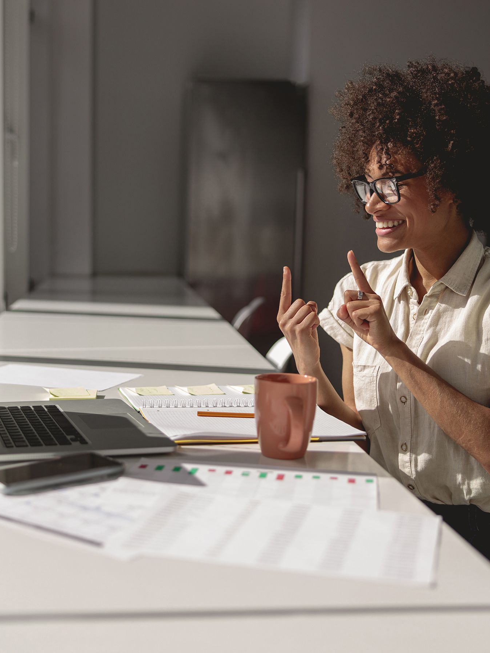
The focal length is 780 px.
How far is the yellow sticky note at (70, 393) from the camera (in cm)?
140.8
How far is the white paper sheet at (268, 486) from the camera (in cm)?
92.8
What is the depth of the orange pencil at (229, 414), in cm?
124.9
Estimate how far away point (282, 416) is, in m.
1.028
